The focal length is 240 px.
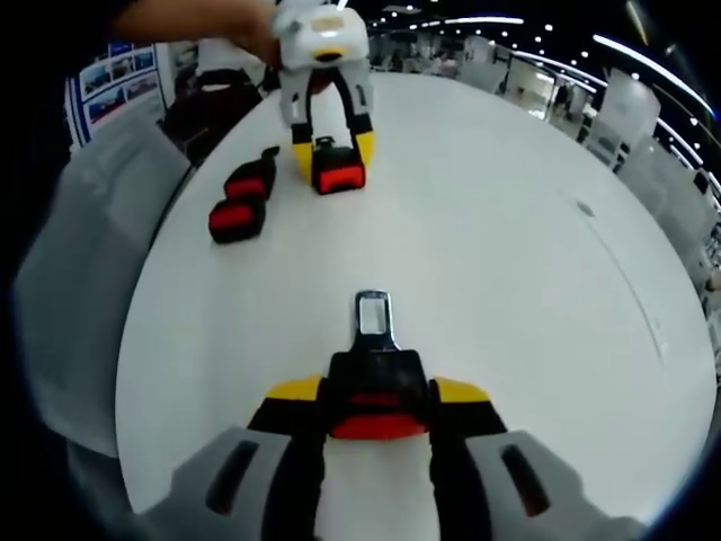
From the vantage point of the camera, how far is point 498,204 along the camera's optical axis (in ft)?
0.758

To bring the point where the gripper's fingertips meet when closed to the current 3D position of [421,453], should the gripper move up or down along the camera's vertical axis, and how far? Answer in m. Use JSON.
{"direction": "down", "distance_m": 0.036}

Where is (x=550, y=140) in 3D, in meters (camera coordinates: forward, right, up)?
(0.461, 0.538, 0.401)

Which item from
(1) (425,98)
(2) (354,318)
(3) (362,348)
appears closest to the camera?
(3) (362,348)

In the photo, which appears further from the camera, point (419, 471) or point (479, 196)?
point (479, 196)

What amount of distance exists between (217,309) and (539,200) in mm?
376

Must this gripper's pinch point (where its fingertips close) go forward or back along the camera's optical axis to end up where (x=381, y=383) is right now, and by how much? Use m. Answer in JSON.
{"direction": "back", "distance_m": 0.024}

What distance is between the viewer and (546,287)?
16.6 centimetres

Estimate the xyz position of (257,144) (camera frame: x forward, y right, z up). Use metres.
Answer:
(0.340, -0.194, 0.230)

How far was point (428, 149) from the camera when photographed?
308mm

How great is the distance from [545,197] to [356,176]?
10.33 inches

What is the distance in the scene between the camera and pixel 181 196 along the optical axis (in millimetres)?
257

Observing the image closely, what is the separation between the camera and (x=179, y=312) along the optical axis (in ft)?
0.497

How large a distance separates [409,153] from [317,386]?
30.6 cm

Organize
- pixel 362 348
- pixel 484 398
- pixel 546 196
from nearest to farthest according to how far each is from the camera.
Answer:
pixel 484 398, pixel 362 348, pixel 546 196

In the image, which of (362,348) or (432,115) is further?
(432,115)

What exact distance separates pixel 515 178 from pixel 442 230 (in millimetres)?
189

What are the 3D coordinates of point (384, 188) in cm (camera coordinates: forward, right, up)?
(24.0, 1.8, 9.2)

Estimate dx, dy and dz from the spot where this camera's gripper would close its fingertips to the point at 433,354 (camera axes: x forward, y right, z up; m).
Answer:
(0.013, 0.036, 0.013)

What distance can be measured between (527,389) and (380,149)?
32.4cm

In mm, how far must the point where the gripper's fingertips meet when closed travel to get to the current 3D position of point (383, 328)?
36

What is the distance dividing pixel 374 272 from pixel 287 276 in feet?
0.215

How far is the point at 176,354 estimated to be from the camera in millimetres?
131

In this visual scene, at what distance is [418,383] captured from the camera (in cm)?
10.4

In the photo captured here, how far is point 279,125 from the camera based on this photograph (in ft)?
1.301

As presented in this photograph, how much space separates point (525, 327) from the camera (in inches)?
5.74
